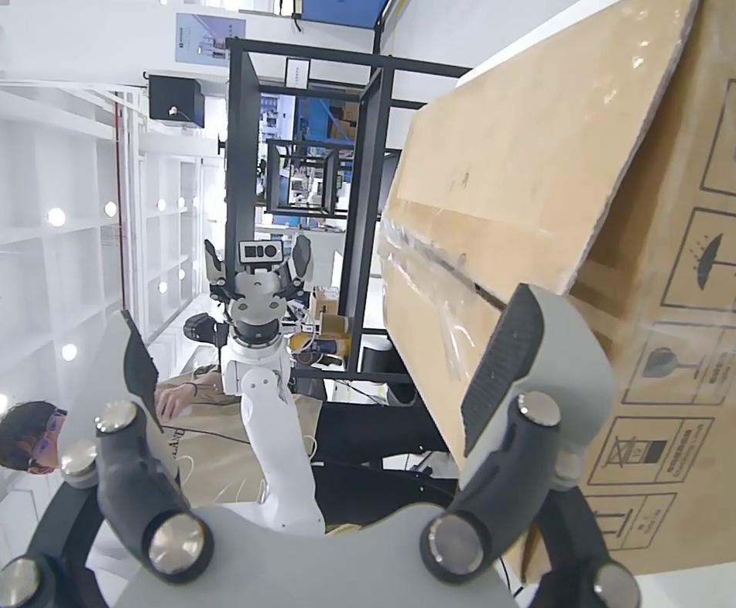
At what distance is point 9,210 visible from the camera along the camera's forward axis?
3220mm

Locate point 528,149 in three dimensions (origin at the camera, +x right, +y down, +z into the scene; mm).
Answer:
(73, -68, 168)

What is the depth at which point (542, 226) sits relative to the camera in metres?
0.153

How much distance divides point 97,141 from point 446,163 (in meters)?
5.874

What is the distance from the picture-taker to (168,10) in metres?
2.831

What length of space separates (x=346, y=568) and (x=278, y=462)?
0.553 meters

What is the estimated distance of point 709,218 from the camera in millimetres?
124

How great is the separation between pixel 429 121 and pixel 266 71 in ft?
11.367

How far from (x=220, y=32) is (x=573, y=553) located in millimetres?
4005

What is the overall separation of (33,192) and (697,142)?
5090mm

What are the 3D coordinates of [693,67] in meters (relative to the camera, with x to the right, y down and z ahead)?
(0.099, -0.070, 0.107)

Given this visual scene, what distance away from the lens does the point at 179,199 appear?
5476mm

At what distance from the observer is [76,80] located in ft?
9.188

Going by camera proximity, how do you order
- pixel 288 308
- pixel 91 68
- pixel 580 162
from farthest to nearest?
pixel 91 68 > pixel 288 308 > pixel 580 162

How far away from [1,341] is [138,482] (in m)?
4.664

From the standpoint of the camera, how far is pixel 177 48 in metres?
2.924

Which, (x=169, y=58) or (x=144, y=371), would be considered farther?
(x=169, y=58)

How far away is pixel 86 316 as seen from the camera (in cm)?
433.6

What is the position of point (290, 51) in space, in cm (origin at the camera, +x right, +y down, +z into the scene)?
(-16.2, -51.8, 72.0)

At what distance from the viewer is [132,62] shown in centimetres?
287.5

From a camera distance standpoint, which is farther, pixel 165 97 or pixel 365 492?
pixel 165 97

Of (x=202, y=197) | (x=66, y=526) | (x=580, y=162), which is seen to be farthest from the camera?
(x=202, y=197)
